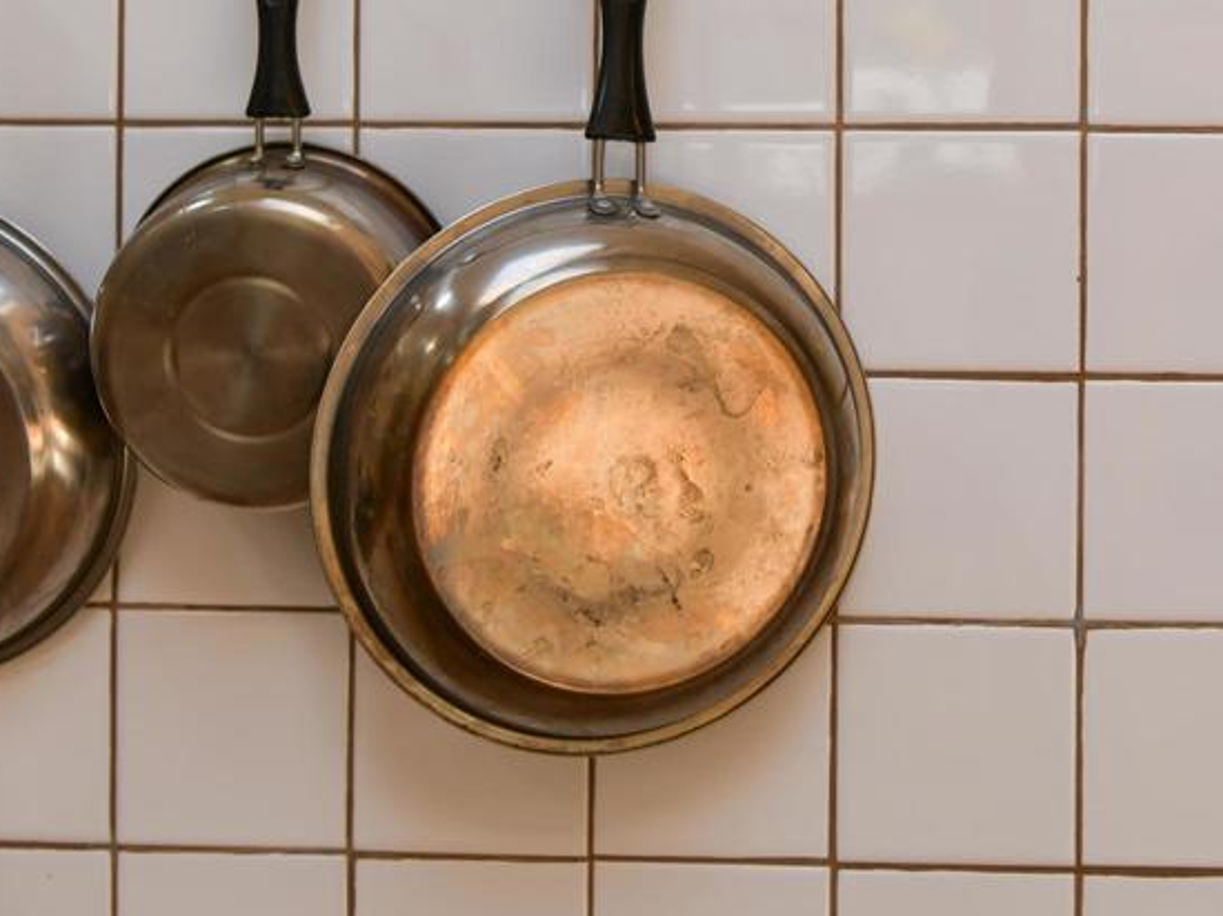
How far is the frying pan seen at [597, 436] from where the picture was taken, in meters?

The frying pan seen at [597, 436] sits about 0.982 meters away.

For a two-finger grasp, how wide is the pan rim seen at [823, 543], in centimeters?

Just about 23.6 centimeters.

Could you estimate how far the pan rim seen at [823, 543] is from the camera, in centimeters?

Roughly 98.4 centimeters.

